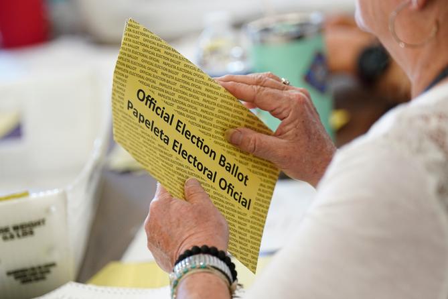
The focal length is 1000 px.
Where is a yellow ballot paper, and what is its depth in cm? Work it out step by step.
Pixel: (190, 134)
Edge pixels: (122, 41), (260, 238)
Size in the image = √((260 − 122)² + (238 − 41)²) = 241 px
Physical size ≈ 27.2 cm
Distance = focal length × physical size / size in the image = 1000 × 27.2 / 241 = 112.9 cm
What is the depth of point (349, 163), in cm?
90.8
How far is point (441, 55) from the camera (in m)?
1.021
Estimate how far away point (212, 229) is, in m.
1.080
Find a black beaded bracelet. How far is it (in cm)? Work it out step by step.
Pixel: (211, 253)
Edge pixels: (185, 250), (234, 264)
Size in the image = √((234 − 185)² + (264 − 250)²) = 51 px
Physical size ≈ 5.3 cm
Distance = focal length × physical size / size in the image = 1000 × 5.3 / 51 = 103.9 cm
